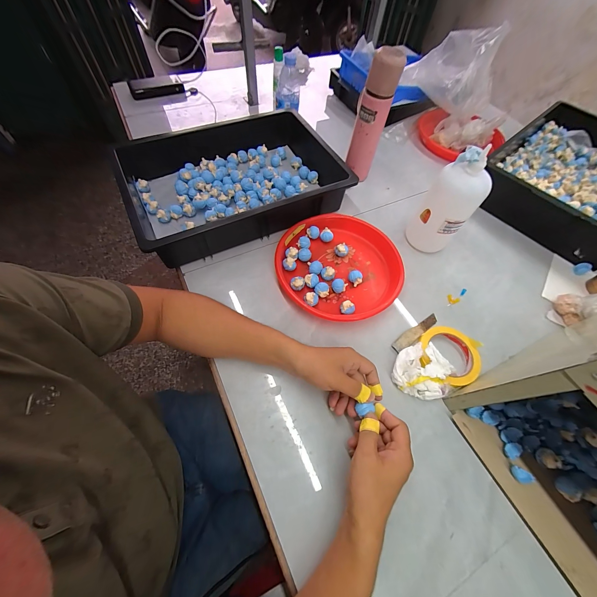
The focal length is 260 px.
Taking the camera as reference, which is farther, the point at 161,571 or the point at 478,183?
the point at 478,183

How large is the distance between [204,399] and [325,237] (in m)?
0.422

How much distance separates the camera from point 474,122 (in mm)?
737

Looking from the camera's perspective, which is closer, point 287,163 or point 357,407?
point 357,407

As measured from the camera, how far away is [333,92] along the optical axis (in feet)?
2.988

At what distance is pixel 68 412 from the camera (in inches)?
10.47

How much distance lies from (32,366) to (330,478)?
0.371 meters

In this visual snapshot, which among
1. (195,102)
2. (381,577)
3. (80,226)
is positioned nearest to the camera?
(381,577)

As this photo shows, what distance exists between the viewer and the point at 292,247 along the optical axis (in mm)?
532

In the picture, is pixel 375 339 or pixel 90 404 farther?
pixel 375 339

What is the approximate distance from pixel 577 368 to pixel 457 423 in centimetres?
21.7

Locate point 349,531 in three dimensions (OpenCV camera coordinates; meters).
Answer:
(0.057, 0.262, 0.293)

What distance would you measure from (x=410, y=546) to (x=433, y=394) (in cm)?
20.1

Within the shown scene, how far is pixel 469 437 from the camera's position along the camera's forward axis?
0.402 m

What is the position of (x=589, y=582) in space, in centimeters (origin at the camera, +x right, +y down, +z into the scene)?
(36.2, 35.3, 32.3)

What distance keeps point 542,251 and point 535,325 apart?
21.9 cm

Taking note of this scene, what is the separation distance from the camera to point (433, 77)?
74.2 centimetres

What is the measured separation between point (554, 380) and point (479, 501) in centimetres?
22.8

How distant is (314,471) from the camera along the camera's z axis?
37.2cm

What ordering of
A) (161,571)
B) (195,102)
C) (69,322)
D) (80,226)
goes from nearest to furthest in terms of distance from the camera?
(69,322), (161,571), (195,102), (80,226)

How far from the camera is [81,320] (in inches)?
11.89

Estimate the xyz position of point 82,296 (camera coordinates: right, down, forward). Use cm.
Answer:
(-25.3, -0.2, 30.5)

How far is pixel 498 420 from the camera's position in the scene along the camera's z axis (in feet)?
1.319
